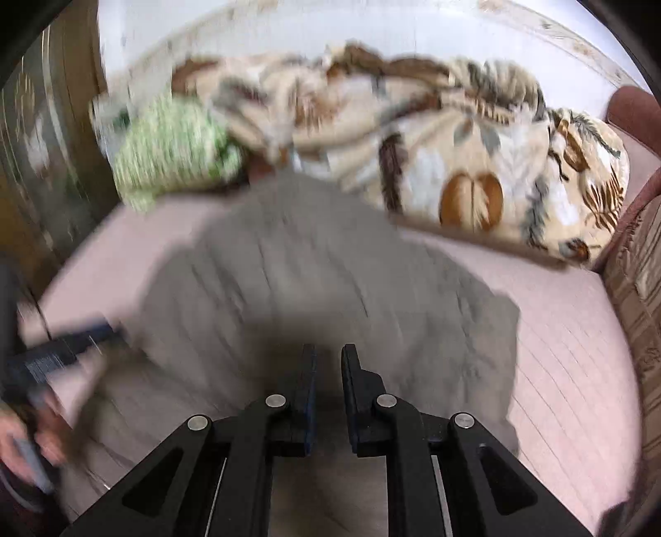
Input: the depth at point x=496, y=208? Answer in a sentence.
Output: The range from the camera to point x=496, y=208 is 12.8 inches.
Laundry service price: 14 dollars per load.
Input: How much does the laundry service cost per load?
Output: 14 dollars
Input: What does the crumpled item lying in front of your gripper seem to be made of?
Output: Fabric
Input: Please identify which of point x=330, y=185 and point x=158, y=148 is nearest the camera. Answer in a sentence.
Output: For point x=330, y=185 versus point x=158, y=148, closer to the camera is point x=330, y=185.
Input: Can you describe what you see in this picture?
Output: A black two-fingered gripper faces a crumpled grey cloth on a pink quilted surface, with a leaf-patterned blanket and a green and white bundle behind it and part of a person's hand near another device at the left.
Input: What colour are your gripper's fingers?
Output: Black
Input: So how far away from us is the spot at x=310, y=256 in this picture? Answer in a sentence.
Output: The scene depth at the spot at x=310, y=256 is 9.5 inches.
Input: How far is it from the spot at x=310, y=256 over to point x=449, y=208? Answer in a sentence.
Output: The estimated distance from point x=449, y=208 to the spot at x=310, y=256 is 10.5 inches.
